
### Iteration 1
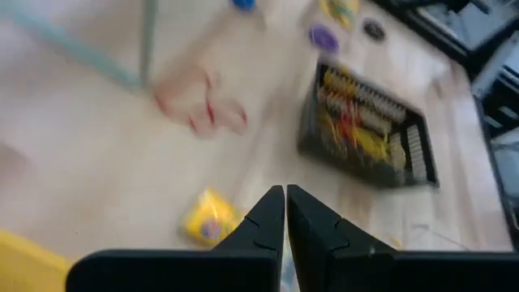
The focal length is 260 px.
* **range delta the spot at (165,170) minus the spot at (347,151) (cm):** -4.0
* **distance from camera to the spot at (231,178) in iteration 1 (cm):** 23.8

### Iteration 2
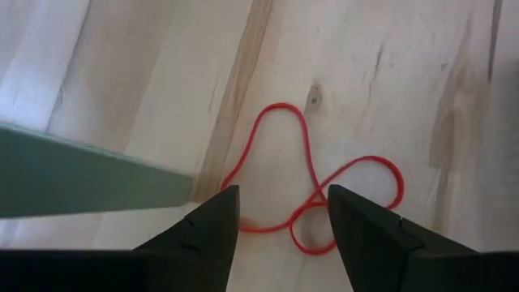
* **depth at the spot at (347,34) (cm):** 14.5

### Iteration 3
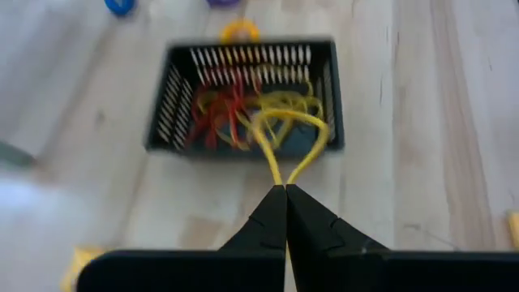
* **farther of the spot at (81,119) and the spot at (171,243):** spot at (81,119)

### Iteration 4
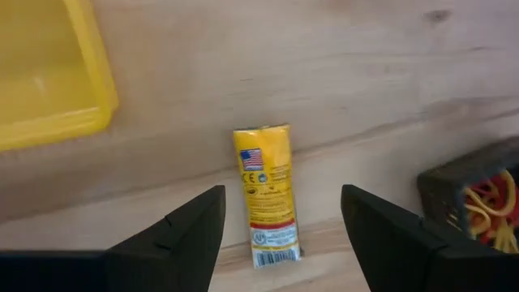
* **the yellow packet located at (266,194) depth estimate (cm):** 16.4
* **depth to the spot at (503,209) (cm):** 20.7
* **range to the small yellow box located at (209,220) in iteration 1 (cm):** 19.3
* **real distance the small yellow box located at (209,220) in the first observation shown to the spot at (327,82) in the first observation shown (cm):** 21.5
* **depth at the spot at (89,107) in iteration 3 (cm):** 29.2
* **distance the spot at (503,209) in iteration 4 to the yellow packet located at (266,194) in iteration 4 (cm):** 19.5
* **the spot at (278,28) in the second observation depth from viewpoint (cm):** 14.9
